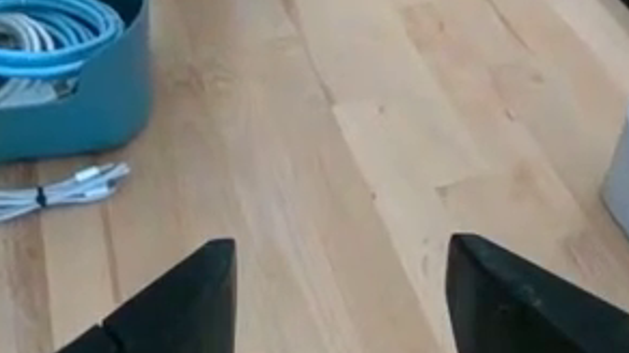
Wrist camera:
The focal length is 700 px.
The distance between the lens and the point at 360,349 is 45 centimetres.
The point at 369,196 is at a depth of 52 centimetres.
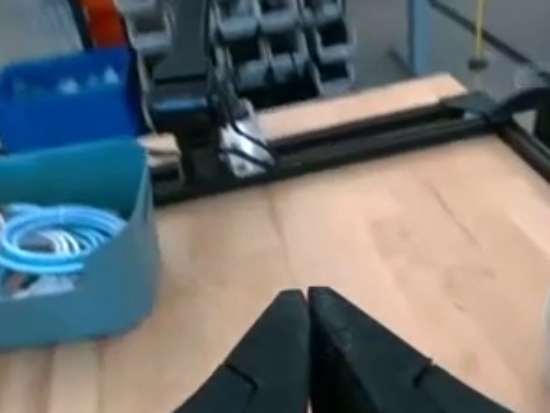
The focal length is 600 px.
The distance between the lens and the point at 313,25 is 236 centimetres.
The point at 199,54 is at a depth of 67 centimetres.
